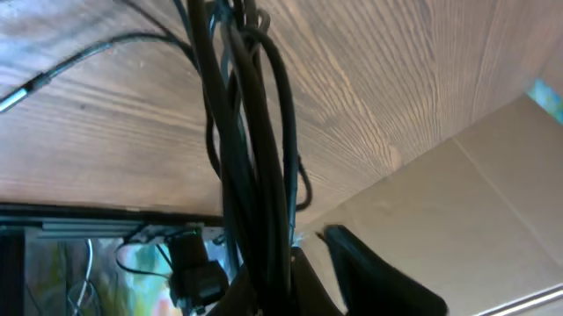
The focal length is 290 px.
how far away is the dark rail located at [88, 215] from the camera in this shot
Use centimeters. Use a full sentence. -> The dark rail located at [88, 215] sits 37.7 cm from the camera.
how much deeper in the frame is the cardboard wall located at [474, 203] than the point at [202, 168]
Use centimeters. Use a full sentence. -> How much farther the cardboard wall located at [474, 203] is than the point at [202, 168] from the camera: 36.1 cm.
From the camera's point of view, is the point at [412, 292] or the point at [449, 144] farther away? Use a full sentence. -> In terms of distance to the camera, between the point at [449, 144] and the point at [412, 292] the larger belongs to the point at [449, 144].
